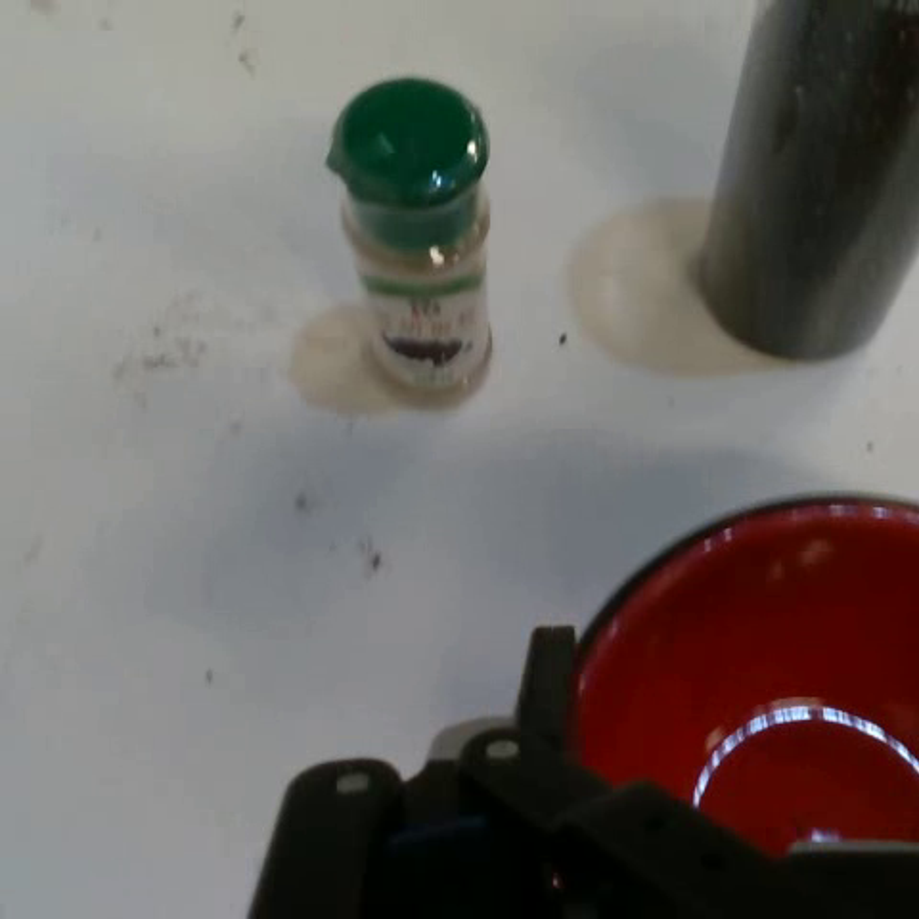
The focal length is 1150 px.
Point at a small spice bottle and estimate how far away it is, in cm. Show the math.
Position in the image: (414, 249)
Opposite edges: (348, 236), (487, 234)
Size in pixels = sqrt((487 - 348)^2 + (236 - 234)^2) = 139 px
True size: about 3.6 cm
Distance from the camera = focal length * true size / size in pixels = 1150 * 3.6 / 139 = 29.8 cm
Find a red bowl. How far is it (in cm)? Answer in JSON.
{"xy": [862, 596], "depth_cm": 30.6}
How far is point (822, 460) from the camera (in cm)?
36.3
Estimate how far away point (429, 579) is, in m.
0.341
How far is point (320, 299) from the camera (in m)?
0.378
